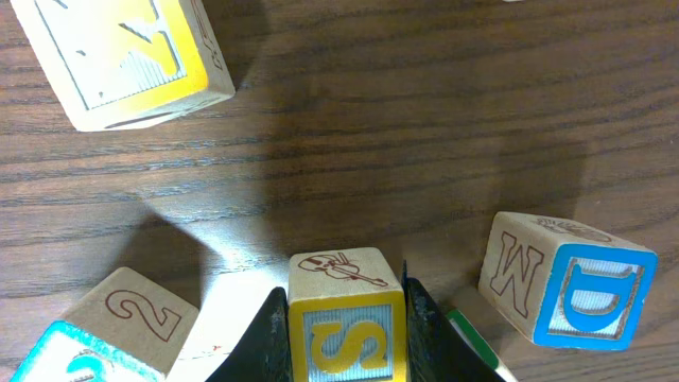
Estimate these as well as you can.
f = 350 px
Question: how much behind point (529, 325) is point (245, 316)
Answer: Approx. 2.2 centimeters.

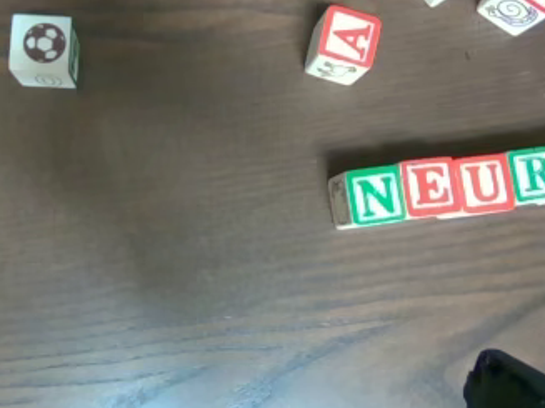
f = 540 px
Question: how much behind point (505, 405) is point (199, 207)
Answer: Approx. 21.6 centimeters.

